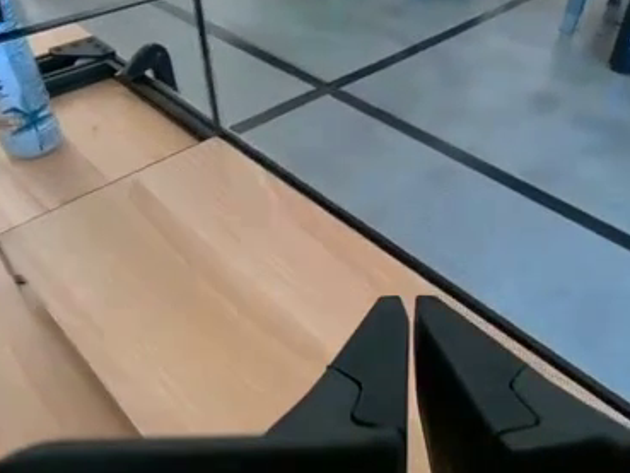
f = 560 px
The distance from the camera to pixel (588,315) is 1.5 metres.
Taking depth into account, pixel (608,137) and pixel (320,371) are 2.2 metres apart.
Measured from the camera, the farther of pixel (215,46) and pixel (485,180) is pixel (215,46).
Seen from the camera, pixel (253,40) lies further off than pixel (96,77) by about 2.2 metres.
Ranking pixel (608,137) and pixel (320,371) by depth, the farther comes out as pixel (608,137).
